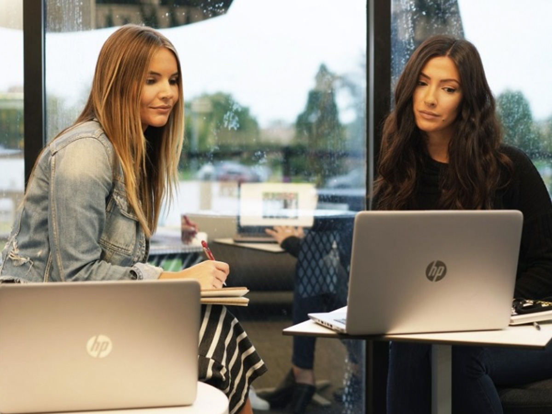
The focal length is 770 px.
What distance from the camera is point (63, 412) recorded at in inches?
52.1

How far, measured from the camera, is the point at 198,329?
135 centimetres

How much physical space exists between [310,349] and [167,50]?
133cm

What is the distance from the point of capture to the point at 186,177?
2.83 meters

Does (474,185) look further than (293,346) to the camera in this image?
No

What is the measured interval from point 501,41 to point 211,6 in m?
1.06

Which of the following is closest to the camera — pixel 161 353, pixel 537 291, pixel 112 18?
pixel 161 353

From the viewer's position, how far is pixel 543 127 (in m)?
2.84

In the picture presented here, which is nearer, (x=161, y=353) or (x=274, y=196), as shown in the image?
(x=161, y=353)

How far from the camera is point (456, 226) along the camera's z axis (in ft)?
5.52

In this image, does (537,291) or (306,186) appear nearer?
(537,291)

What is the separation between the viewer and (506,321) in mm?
1786

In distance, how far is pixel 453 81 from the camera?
2.36m

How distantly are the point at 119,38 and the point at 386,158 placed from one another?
0.93 metres

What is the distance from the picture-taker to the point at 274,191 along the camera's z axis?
2.84 m

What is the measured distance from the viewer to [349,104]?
9.37ft

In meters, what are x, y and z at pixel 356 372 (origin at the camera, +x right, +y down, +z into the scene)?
(0.30, 0.62, 2.89)

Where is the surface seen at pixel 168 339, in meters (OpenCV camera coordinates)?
(-0.18, 0.23, 1.32)

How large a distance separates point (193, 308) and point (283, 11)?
1744 mm

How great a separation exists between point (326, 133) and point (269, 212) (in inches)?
14.2

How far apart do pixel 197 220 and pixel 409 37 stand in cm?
102

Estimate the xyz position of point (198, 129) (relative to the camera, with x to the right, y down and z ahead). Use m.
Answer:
(-0.28, -0.29, 2.83)

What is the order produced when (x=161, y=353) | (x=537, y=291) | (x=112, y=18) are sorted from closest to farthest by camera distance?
(x=161, y=353), (x=537, y=291), (x=112, y=18)
